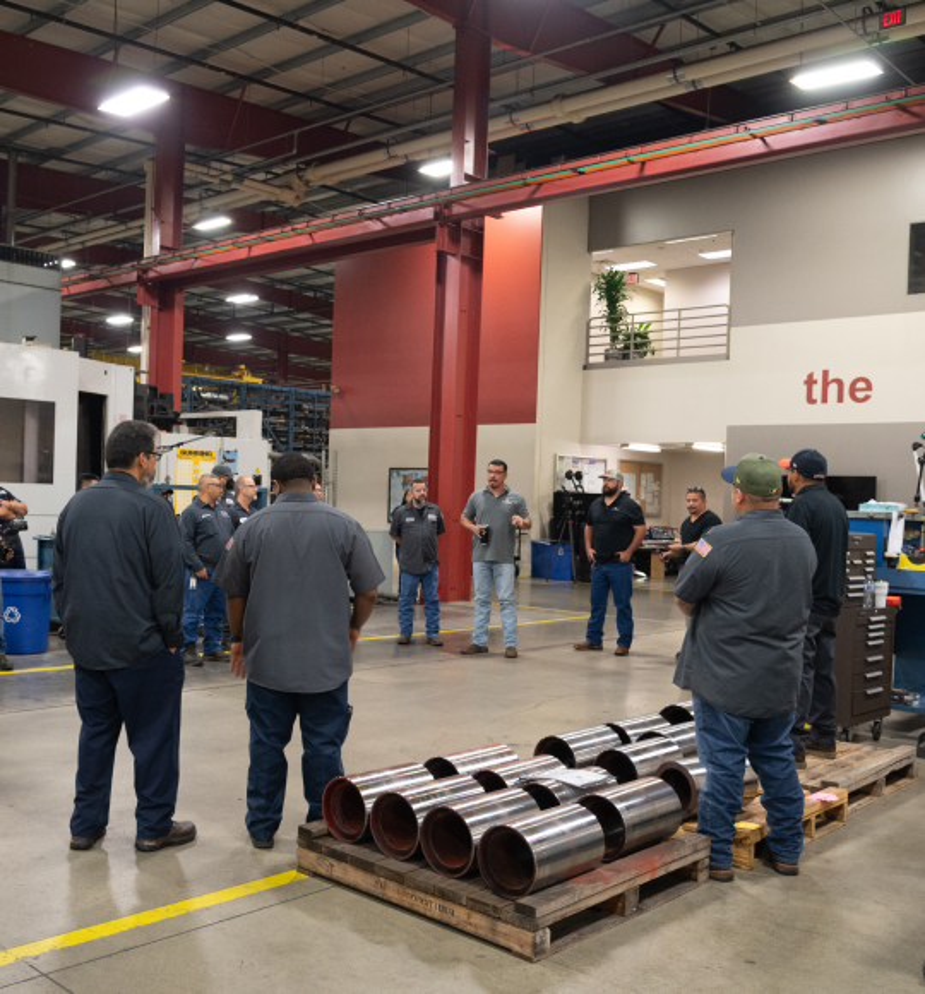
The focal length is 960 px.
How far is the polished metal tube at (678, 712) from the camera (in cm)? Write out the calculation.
Opposite edges: (660, 714), (693, 708)
Real span ≈ 19.9 cm
Span in the image = √((693 − 660)² + (714 − 708)²) = 34 px
Distance = focal length × real span / span in the image = 960 × 19.9 / 34 = 561.9 cm
